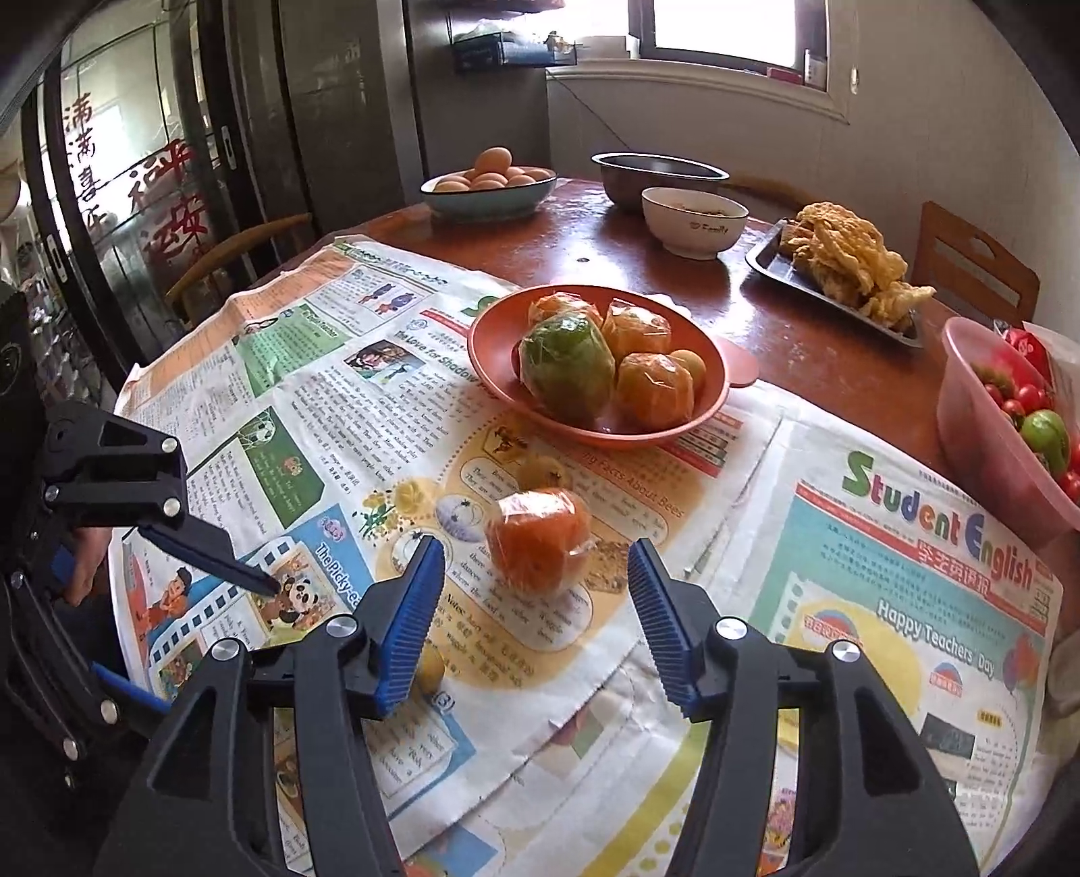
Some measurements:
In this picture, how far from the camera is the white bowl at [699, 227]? Close to 33 centimetres.
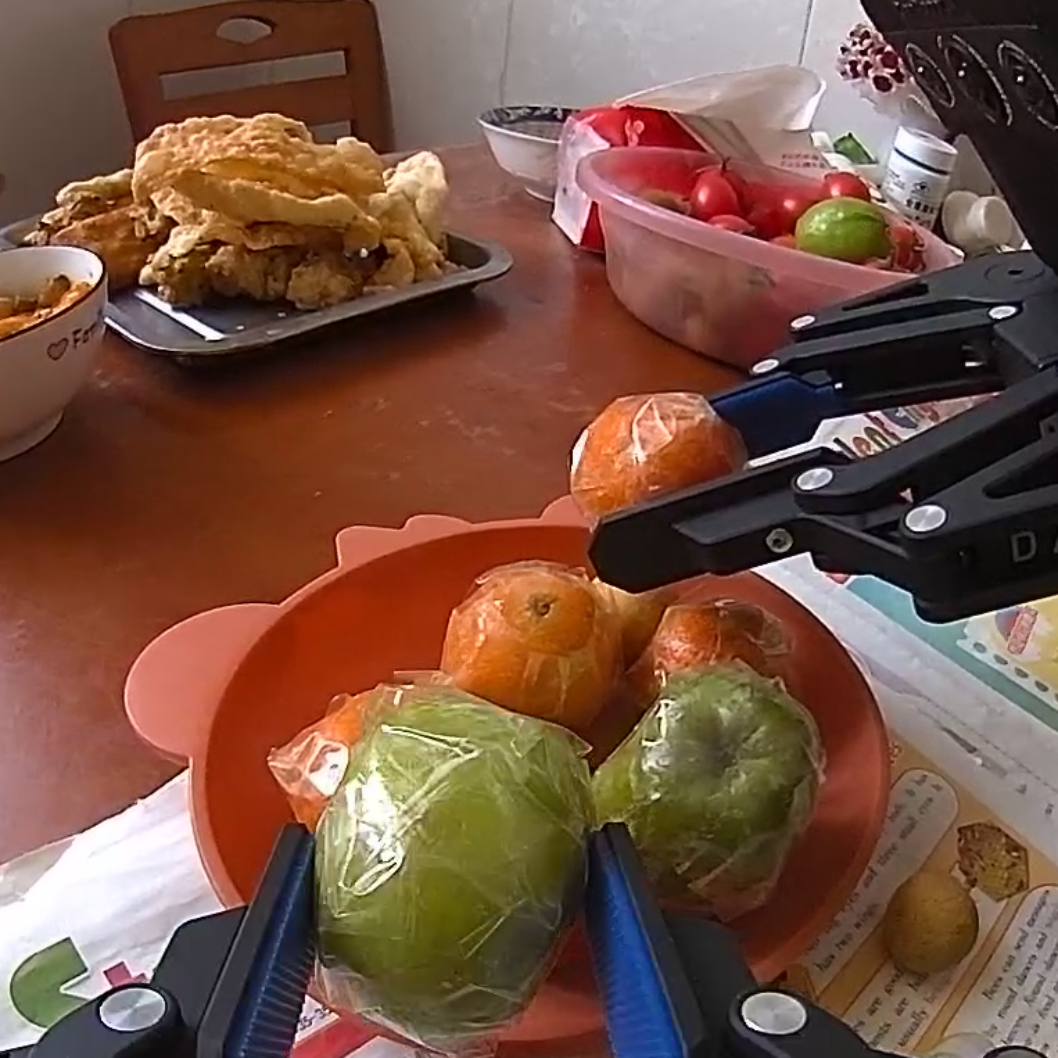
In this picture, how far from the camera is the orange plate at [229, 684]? Close to 18 centimetres.
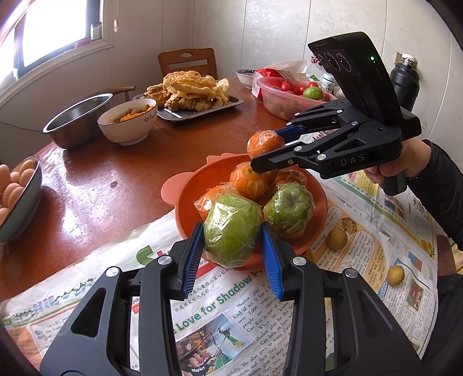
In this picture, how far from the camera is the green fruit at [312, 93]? Close to 33 centimetres.
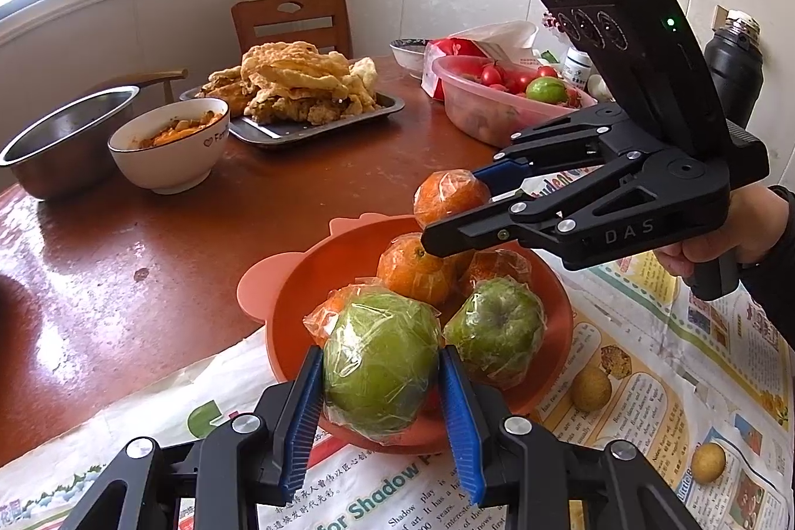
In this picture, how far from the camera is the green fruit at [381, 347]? Close to 10 centimetres.
